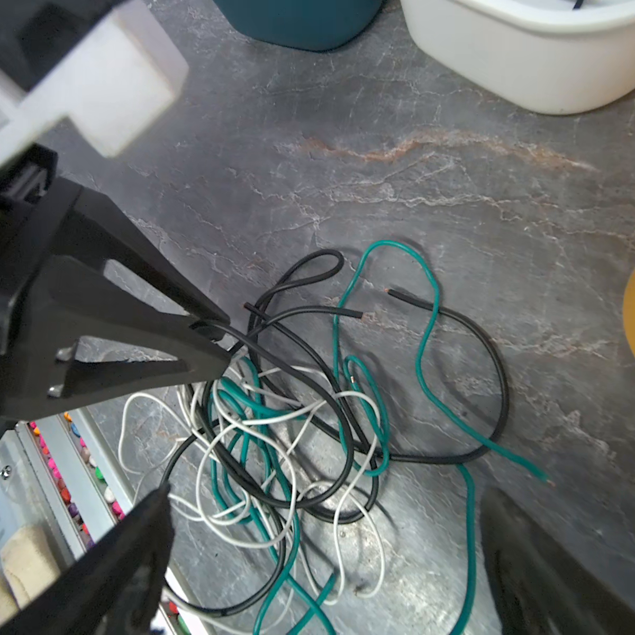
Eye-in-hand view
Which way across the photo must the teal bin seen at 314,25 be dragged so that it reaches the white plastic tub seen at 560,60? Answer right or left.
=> right
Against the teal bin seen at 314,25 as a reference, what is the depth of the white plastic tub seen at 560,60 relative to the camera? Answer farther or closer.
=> closer
